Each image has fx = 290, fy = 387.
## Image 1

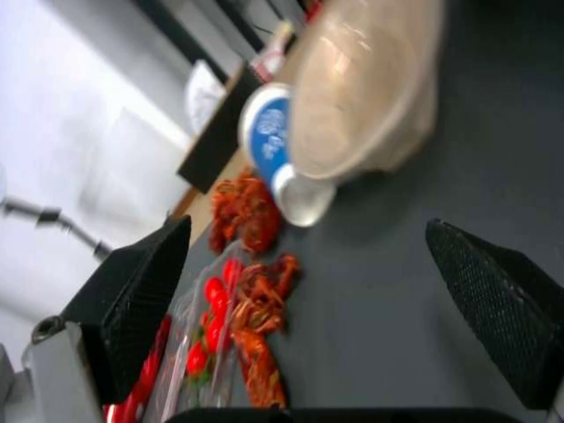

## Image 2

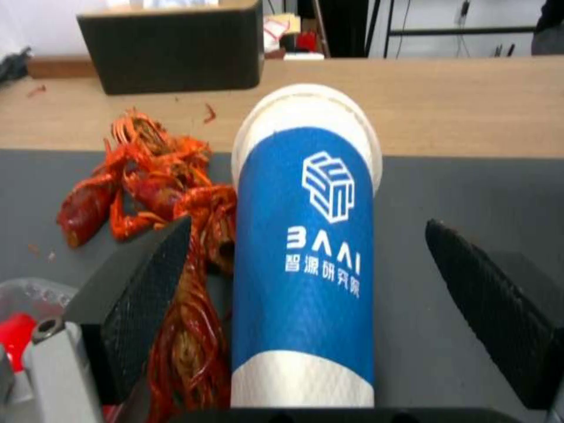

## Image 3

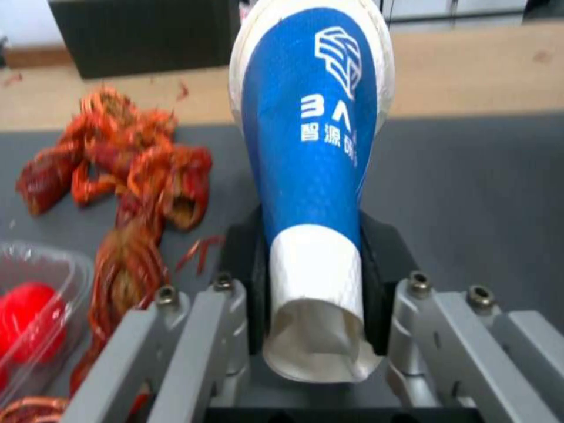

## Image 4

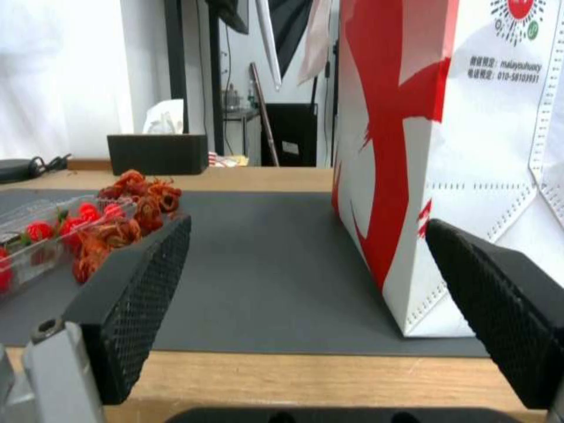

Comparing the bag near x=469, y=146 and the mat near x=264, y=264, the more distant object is the mat.
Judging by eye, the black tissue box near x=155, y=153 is 731 mm from the camera.
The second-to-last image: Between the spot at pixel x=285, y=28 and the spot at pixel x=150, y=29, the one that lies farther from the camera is the spot at pixel x=150, y=29.
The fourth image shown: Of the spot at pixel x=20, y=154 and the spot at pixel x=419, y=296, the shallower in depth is the spot at pixel x=419, y=296.
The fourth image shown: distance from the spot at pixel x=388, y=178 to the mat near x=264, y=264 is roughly 163 mm
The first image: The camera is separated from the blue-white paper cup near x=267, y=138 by 310 mm.
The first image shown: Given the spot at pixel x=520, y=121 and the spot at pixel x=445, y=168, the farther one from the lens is the spot at pixel x=445, y=168.
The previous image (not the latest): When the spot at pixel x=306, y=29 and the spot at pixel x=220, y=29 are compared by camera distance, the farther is the spot at pixel x=220, y=29.
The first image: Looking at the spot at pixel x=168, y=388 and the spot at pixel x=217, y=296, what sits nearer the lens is the spot at pixel x=217, y=296.
